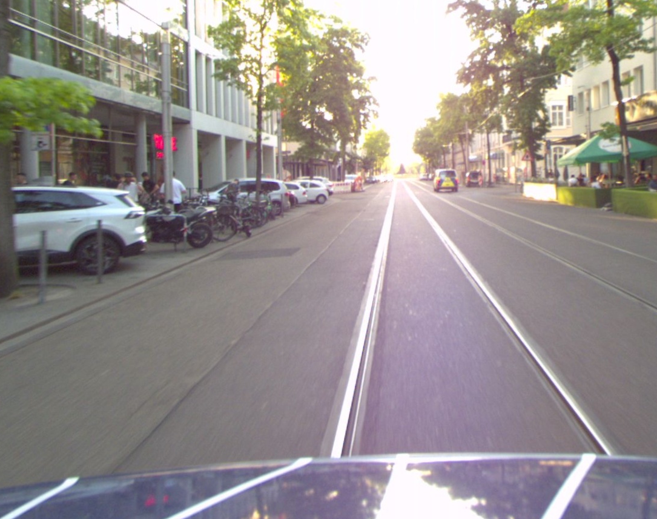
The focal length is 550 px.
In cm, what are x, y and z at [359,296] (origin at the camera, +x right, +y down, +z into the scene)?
(49, 48, 783)

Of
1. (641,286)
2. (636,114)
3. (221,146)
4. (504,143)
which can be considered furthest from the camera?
(504,143)

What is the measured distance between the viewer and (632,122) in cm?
2406

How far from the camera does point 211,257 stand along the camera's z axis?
530 inches

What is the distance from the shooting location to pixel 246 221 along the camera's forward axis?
18825 mm

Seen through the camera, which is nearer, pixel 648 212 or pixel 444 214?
pixel 648 212

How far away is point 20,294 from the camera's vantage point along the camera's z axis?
9.70m

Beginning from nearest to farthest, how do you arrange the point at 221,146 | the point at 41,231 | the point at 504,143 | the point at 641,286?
the point at 641,286, the point at 41,231, the point at 221,146, the point at 504,143

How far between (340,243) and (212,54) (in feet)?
57.1

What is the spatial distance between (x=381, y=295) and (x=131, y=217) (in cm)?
539

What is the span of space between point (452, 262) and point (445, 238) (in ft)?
12.0

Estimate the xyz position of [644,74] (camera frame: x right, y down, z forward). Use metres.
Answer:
(17.86, -10.29, 27.80)

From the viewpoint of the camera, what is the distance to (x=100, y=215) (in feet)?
34.4

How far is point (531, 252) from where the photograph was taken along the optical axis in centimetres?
1120

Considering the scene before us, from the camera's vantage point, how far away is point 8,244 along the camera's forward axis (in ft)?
28.7

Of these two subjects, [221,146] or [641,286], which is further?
[221,146]

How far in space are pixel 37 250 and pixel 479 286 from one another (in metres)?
7.30

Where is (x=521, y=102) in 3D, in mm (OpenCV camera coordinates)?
(12939, -10396, 34251)

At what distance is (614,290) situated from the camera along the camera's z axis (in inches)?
286

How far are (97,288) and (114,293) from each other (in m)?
0.28

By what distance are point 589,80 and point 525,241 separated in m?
28.6

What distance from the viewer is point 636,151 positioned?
72.3ft

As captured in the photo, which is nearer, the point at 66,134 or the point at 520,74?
the point at 66,134
